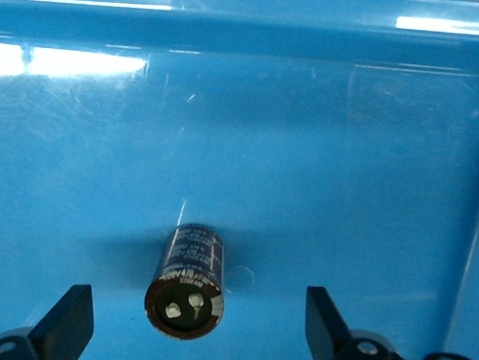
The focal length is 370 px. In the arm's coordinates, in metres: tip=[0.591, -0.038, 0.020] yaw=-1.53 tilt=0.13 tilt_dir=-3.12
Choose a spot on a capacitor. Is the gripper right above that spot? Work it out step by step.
Capacitor: at (184, 298)
Where the gripper would land: (199, 309)
Gap right in the image ≈ -0.003 m
Gap up in the image ≈ 0.019 m
Image right, in the arm's axes = (cos(yaw), sin(yaw)) = (cos(-1.53), sin(-1.53)) = (0.041, -0.999)
Image up, in the arm's axes = (-sin(yaw), cos(yaw)) = (0.999, 0.041)
Move = gap right × image right + gap up × image up = -0.003 × (0.041, -0.999) + 0.019 × (0.999, 0.041) = (0.019, 0.004) m
Goal = tip + move = (0.591, -0.038) + (0.019, 0.004) = (0.610, -0.034) m
Distance to move = √(0.019² + 0.004²) = 0.019 m
Lined up (within 0.02 m)? 0.019 < 0.02, so yes
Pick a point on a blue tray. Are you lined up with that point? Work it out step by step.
Blue tray: at (335, 128)
Where the gripper would land: (199, 309)
Gap right in the image ≈ 0.064 m
Gap up in the image ≈ 0.076 m
Image right, in the arm's axes = (cos(yaw), sin(yaw)) = (cos(-1.53), sin(-1.53)) = (0.041, -0.999)
Image up, in the arm's axes = (-sin(yaw), cos(yaw)) = (0.999, 0.041)
Move = gap right × image right + gap up × image up = 0.064 × (0.041, -0.999) + 0.076 × (0.999, 0.041) = (0.079, -0.061) m
Goal = tip + move = (0.591, -0.038) + (0.079, -0.061) = (0.670, -0.099) m
Distance to move = √(0.079² + (-0.061)²) = 0.100 m
Lined up (within 0.02 m)? 0.100 ≥ 0.02, so no
